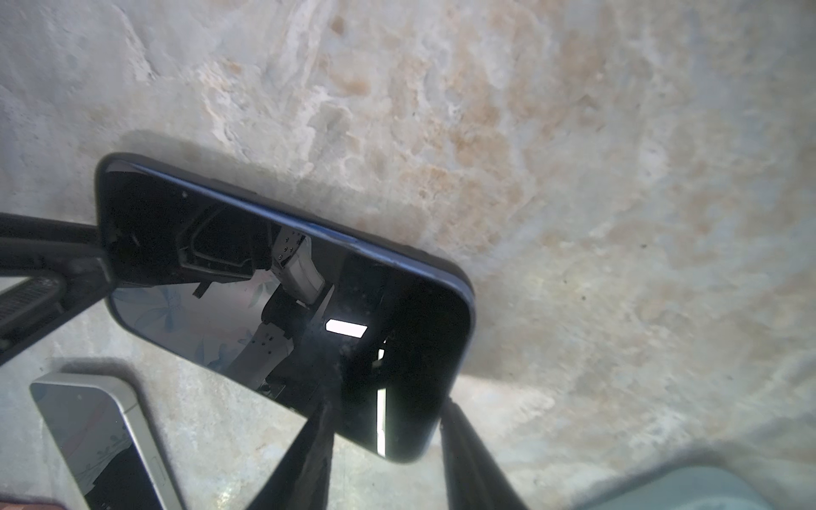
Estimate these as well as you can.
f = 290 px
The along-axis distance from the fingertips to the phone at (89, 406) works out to 40 mm.
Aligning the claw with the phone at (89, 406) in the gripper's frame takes 155 mm left and 46 mm down.
